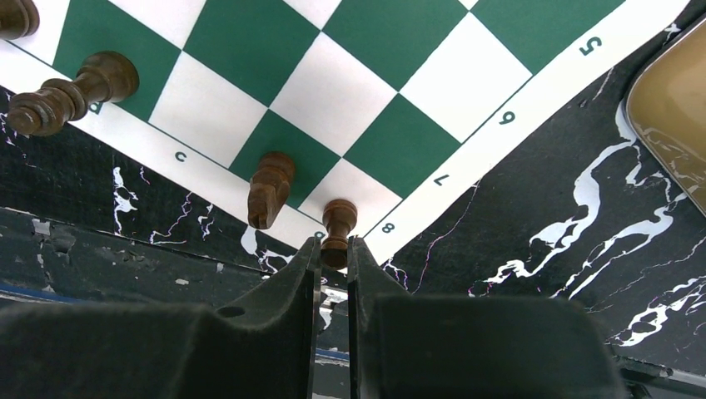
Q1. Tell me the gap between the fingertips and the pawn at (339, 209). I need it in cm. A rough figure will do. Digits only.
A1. 2

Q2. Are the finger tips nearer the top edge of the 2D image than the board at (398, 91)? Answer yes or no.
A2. no

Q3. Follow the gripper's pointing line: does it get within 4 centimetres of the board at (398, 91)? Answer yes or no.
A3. no

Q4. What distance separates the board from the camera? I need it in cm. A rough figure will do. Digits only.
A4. 14

